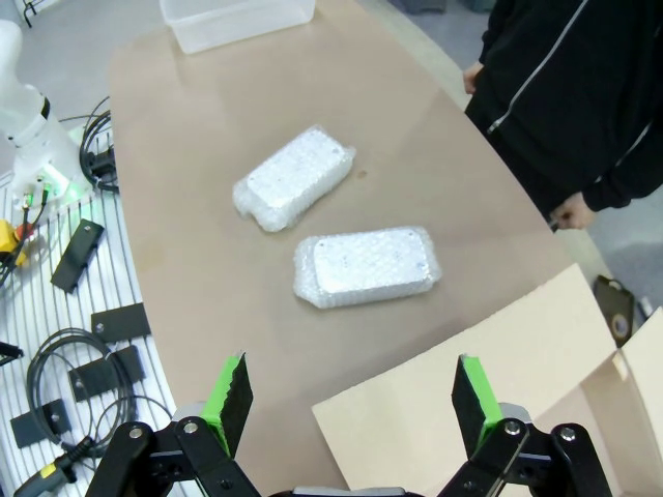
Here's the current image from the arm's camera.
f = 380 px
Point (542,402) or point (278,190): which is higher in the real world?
Point (542,402).

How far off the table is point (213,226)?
About 0 millimeters.

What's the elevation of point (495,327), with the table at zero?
About 117 millimeters.

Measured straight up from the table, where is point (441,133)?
About 0 millimeters.

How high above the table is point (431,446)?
About 111 millimeters.

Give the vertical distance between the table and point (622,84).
About 203 millimeters.

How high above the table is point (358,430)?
About 116 millimeters.

